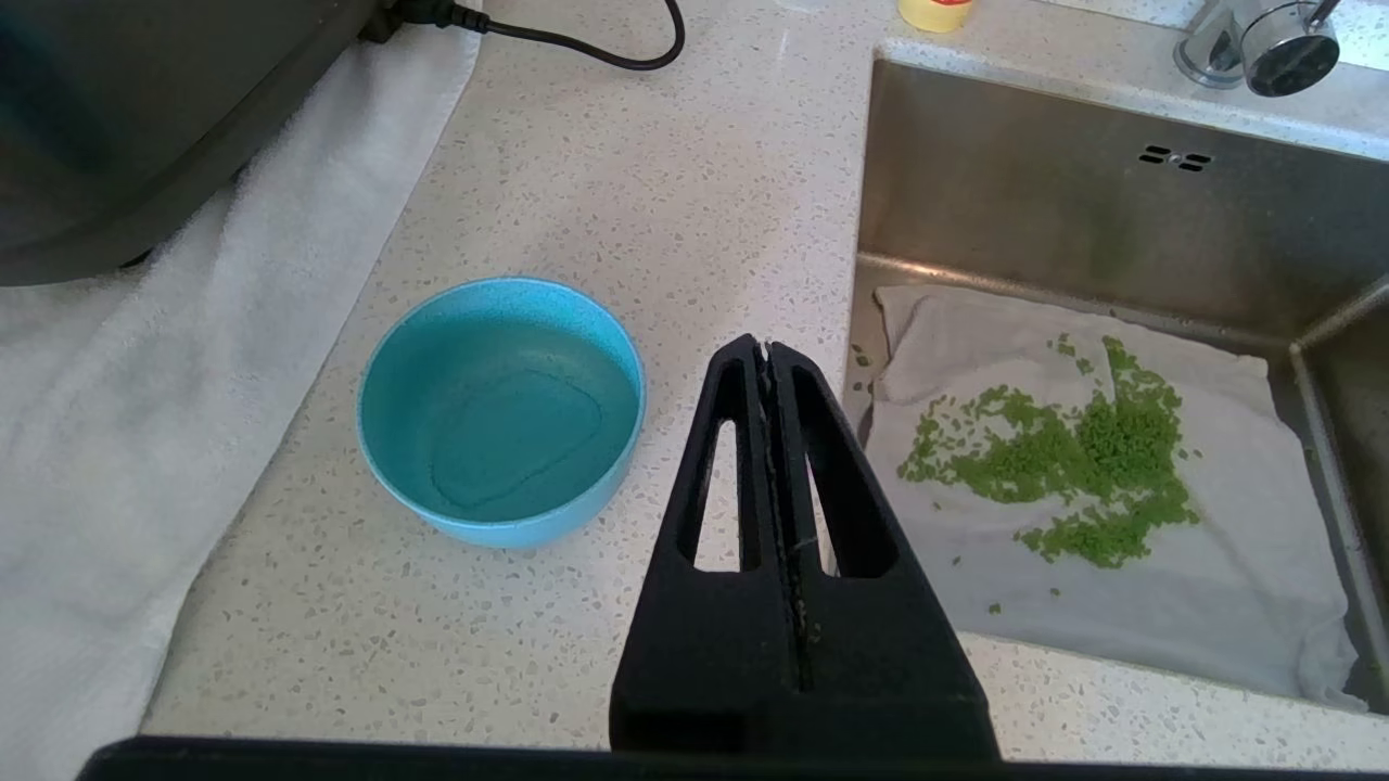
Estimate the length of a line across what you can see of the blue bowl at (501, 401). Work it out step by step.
Actual size ~ 11.0 cm
Edges: (451, 534), (548, 281)
Size in the image = sqrt((548 - 451)**2 + (534 - 281)**2) = 271 px
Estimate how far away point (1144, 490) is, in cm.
56.9
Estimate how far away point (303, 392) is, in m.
0.320
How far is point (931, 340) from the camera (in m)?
0.613
